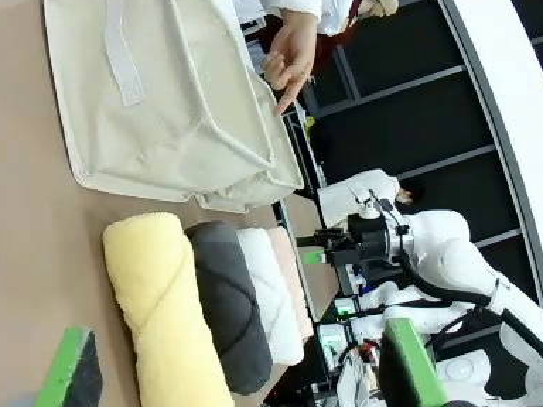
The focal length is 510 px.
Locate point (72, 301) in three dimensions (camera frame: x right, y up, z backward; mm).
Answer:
(-155, -78, -378)

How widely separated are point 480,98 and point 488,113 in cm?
15.3

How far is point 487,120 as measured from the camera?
13.379 feet

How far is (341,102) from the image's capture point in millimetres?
4359

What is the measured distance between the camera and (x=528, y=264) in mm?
4080

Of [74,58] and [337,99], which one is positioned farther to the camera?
[337,99]

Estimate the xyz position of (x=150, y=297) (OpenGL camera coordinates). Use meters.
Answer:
(-0.099, -0.078, -0.412)

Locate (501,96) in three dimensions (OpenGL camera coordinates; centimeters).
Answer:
(191.9, 87.1, -392.3)

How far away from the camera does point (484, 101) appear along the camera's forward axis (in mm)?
4051

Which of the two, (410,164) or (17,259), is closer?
(17,259)

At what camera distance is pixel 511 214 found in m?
4.126

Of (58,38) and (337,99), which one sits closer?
(58,38)

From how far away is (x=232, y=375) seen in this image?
1.853 feet

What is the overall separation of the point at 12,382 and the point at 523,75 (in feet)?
14.500

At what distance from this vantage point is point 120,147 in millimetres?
433

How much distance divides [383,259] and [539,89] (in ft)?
12.140

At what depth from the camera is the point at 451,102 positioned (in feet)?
13.628

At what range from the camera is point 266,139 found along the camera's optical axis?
684 millimetres

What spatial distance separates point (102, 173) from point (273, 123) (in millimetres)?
568

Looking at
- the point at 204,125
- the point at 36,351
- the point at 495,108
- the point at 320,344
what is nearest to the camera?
the point at 36,351

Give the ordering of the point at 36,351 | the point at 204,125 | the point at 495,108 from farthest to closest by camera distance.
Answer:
the point at 495,108
the point at 204,125
the point at 36,351

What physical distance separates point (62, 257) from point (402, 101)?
4180mm

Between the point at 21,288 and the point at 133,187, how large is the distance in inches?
8.20
